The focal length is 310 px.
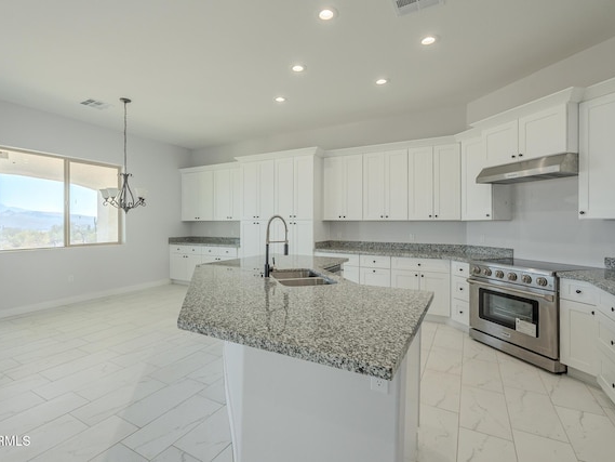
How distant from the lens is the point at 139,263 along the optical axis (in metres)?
6.07

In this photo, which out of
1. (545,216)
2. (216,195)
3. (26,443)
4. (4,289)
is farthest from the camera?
(216,195)

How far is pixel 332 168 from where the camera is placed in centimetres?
528

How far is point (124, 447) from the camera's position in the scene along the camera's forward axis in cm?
184

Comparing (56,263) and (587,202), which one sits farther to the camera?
(56,263)

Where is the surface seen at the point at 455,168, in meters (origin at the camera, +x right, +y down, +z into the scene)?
(2.02, -0.86, 4.31)

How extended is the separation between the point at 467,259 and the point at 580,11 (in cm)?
244

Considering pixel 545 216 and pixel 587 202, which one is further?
pixel 545 216

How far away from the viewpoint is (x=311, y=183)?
5094 mm

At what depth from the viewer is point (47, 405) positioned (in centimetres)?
225

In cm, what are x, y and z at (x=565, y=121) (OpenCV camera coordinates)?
(236, -100, 291)

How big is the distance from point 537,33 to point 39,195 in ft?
21.8

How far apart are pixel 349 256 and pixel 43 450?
12.5ft

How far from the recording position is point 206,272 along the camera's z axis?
8.33ft

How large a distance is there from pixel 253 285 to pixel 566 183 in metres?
3.48

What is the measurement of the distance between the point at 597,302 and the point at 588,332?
11.3 inches

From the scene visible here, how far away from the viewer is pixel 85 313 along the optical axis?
450cm

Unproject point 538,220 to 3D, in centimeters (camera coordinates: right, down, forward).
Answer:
(262, -12, 361)

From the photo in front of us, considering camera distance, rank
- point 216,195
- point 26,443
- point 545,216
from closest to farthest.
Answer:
point 26,443, point 545,216, point 216,195

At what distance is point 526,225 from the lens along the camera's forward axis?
3.73 m

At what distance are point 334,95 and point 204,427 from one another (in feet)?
12.8

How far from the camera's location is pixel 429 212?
14.8 feet
